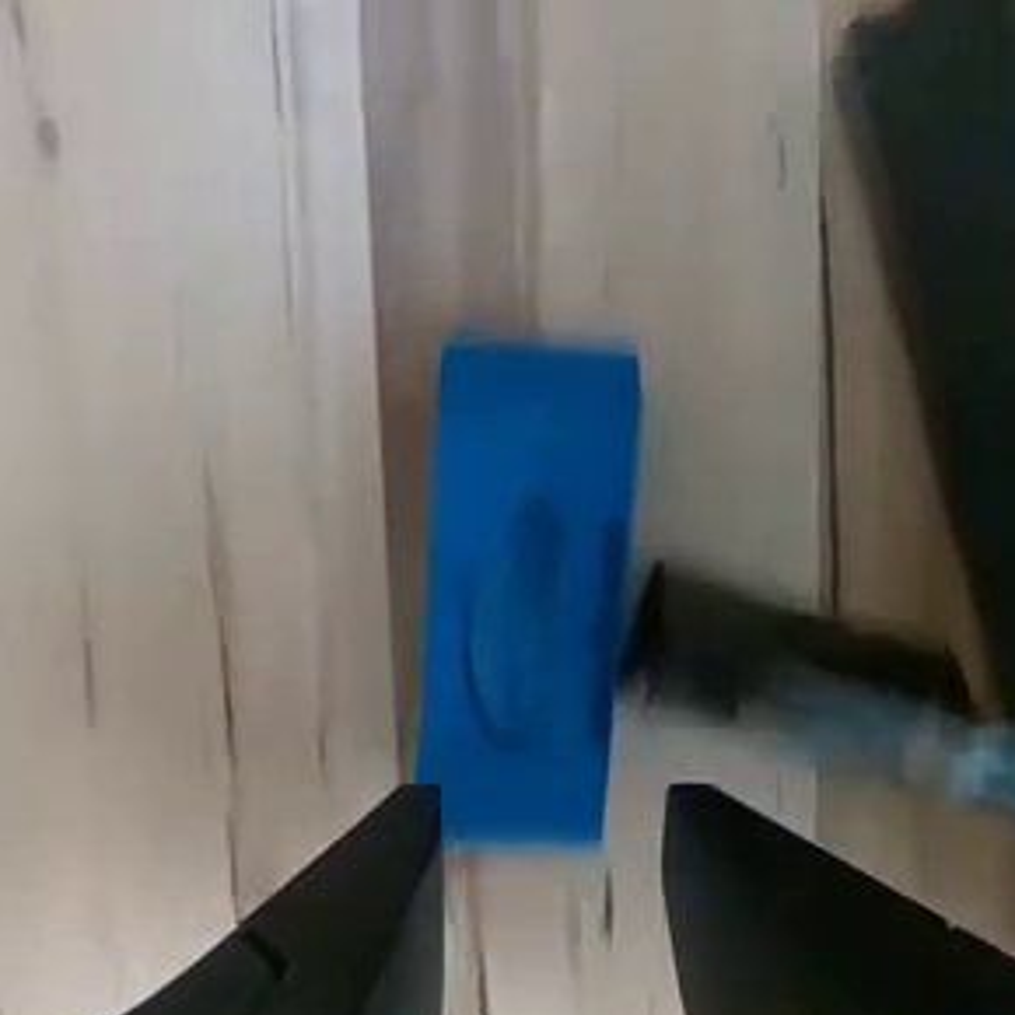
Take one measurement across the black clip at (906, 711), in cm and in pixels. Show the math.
Actual size ~ 1.4 cm
Edge pixels: (885, 779), (927, 646)
Size in the image = sqrt((927 - 885)**2 + (779 - 646)**2) = 139 px
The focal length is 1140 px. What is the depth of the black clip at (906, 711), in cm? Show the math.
Distance from the camera = focal length * actual size / size in the image = 1140 * 1.4 / 139 = 11.5 cm
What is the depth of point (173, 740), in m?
0.117
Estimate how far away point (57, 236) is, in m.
0.108
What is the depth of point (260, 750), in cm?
11.7
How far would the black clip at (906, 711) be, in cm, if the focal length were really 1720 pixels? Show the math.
Distance from the camera = focal length * actual size / size in the image = 1720 * 1.4 / 139 = 17.3 cm
